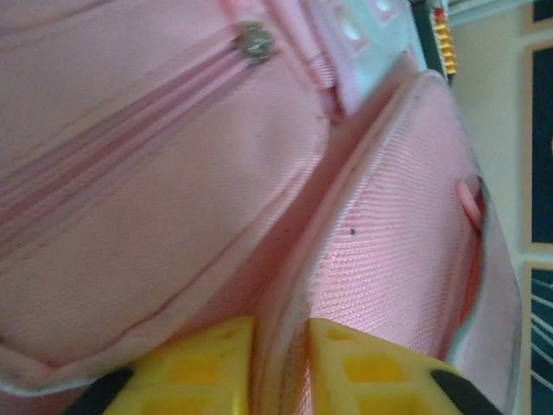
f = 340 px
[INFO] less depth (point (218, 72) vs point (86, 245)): point (86, 245)
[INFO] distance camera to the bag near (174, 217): 92 millimeters
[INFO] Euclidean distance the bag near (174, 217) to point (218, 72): 52 millimeters
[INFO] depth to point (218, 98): 110 millimeters
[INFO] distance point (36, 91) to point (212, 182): 47 millimeters
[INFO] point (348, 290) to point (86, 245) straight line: 84 millimeters
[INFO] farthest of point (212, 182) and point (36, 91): point (212, 182)
